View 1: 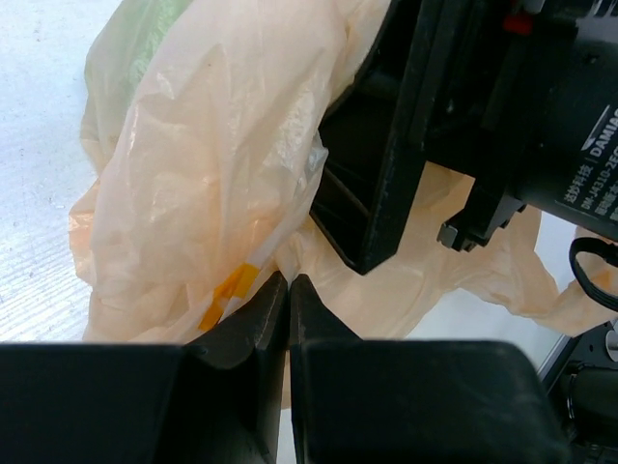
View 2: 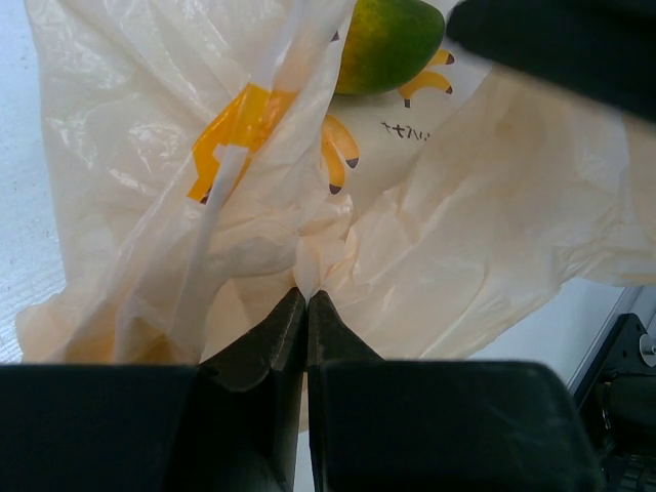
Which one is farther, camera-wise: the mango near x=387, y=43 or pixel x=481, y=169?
pixel x=481, y=169
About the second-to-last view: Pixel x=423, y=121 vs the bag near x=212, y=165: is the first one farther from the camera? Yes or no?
no
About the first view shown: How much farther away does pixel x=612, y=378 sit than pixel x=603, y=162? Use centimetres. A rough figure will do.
19cm
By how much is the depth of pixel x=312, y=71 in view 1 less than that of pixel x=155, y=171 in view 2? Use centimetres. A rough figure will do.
8cm
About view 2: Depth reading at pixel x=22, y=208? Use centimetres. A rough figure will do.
18cm
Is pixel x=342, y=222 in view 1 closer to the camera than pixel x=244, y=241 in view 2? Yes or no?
yes
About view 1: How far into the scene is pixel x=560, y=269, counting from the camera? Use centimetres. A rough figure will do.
38cm
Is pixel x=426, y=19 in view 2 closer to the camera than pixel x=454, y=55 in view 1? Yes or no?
no
